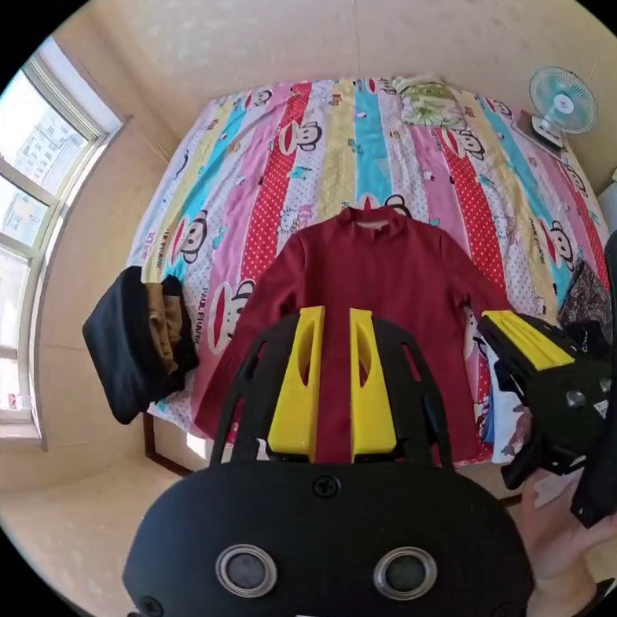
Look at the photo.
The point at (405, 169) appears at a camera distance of 63.2 cm.
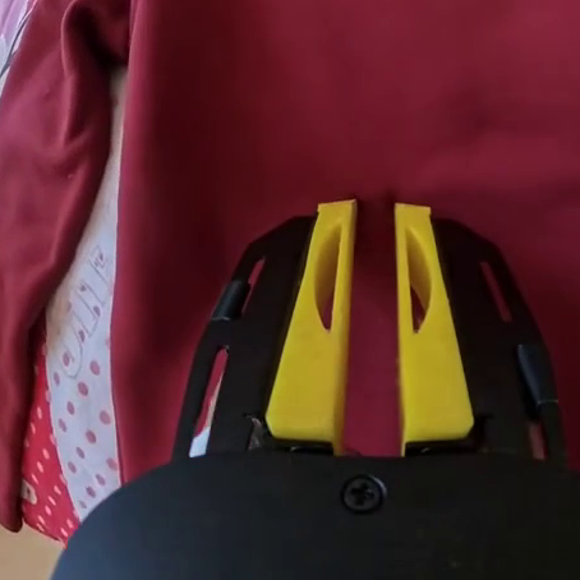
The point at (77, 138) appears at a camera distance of 19.7 cm.
